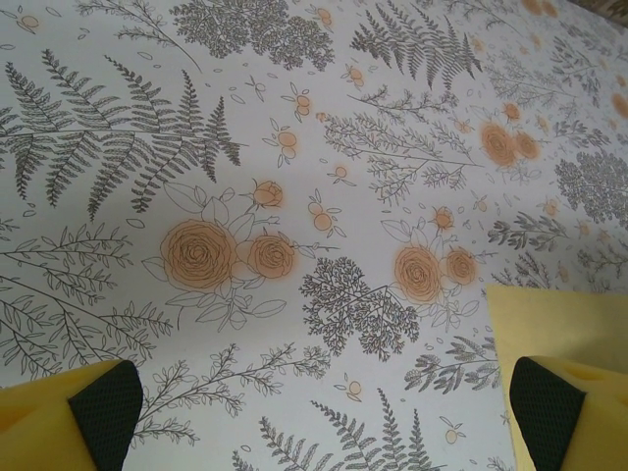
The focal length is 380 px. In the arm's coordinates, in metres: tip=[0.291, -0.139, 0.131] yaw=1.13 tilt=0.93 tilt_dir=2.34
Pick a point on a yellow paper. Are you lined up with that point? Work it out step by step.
Yellow paper: at (581, 328)
Going straight down, the gripper lands at: (224, 386)
Offset right in the image ~ 0.297 m
Offset up in the image ~ 0.045 m
Image right, in the arm's axes = (cos(yaw), sin(yaw)) = (cos(1.13), sin(1.13)) = (0.427, 0.904)
Image up, in the arm's axes = (-sin(yaw), cos(yaw)) = (-0.904, 0.427)
Move = offset right * image right + offset up * image up = 0.297 * (0.427, 0.904) + 0.045 * (-0.904, 0.427) = (0.086, 0.288) m
Goal = tip + move = (0.291, -0.139) + (0.086, 0.288) = (0.377, 0.149) m
Length of the move = sqrt(0.086**2 + 0.288**2) = 0.301 m
Lined up (within 0.02 m)? 0.301 >= 0.02, so no
